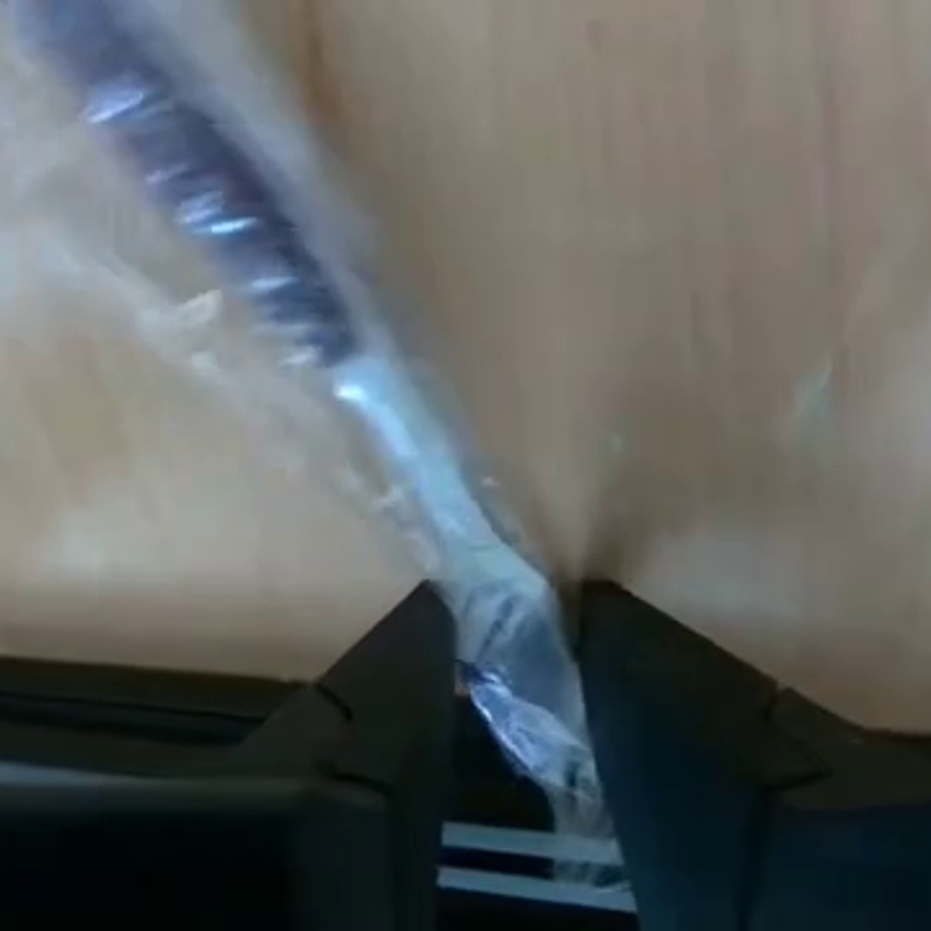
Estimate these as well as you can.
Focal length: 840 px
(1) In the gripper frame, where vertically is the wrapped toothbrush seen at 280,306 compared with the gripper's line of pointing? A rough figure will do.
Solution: 0.04 meters up
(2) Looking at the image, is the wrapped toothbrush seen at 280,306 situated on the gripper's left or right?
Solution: left
